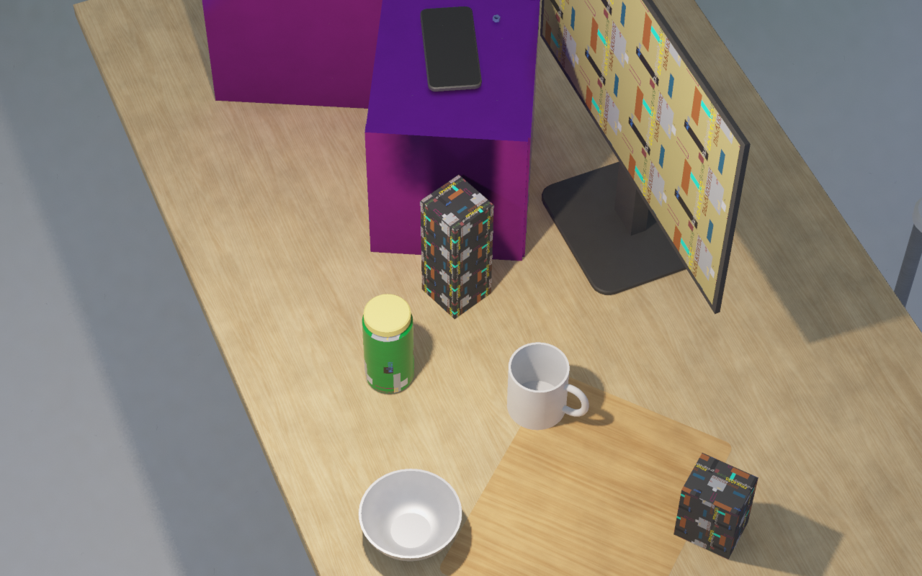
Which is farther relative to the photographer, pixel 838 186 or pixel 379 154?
pixel 838 186

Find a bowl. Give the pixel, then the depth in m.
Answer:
(410, 514), 2.743 m

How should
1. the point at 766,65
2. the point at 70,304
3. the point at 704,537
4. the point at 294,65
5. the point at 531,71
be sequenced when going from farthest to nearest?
the point at 766,65 → the point at 70,304 → the point at 294,65 → the point at 531,71 → the point at 704,537

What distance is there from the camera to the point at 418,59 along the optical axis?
2883mm

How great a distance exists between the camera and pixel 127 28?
3.283 m

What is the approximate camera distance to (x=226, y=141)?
3141 mm

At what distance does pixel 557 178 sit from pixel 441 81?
1.085 ft

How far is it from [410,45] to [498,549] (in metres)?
0.725

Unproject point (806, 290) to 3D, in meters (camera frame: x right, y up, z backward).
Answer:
(0.502, -0.004, -2.976)

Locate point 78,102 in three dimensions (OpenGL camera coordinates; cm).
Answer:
(-80.0, 38.8, -428.6)

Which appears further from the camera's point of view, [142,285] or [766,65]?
[766,65]

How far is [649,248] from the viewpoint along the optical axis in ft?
9.871

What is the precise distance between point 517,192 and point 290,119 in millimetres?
465

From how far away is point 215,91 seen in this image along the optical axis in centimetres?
317.1

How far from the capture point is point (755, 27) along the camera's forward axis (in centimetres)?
442.8

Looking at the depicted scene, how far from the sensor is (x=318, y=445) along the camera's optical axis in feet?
9.228

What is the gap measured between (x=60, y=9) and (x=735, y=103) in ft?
6.009

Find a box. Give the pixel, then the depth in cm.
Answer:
(715, 505), 262.6 cm

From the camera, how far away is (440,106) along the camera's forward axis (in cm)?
283.0
